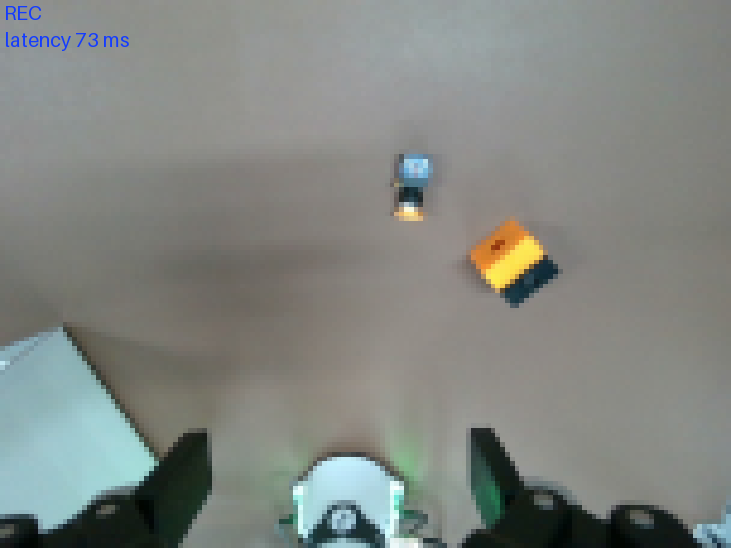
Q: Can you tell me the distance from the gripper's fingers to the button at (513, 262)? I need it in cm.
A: 40.9 cm.
